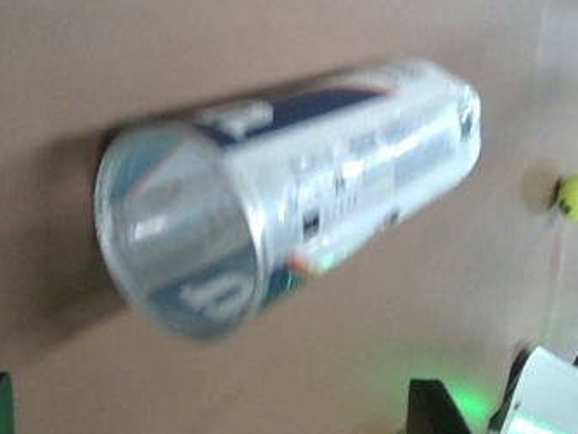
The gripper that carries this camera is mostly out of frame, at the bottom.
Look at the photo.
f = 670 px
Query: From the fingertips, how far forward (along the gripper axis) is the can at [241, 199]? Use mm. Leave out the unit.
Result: 59
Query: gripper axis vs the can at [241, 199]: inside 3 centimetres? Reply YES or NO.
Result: NO
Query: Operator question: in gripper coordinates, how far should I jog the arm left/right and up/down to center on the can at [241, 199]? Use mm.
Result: 6 right / 45 up
